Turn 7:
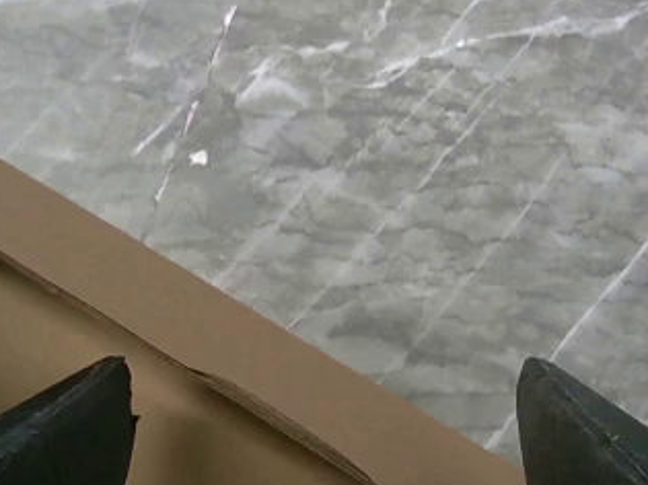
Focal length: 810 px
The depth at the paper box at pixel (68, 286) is 6.4 in.
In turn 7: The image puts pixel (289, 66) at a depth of 11.7 in.
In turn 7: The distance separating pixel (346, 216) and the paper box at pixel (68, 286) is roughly 5.4 in.
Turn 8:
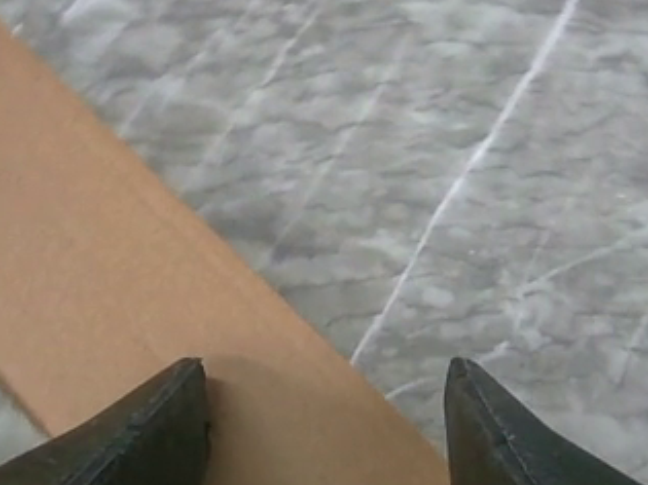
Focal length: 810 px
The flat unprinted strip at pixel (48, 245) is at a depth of 6.2 in.
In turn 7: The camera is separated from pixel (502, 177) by 11.4 in.
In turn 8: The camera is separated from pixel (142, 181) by 6.5 in.
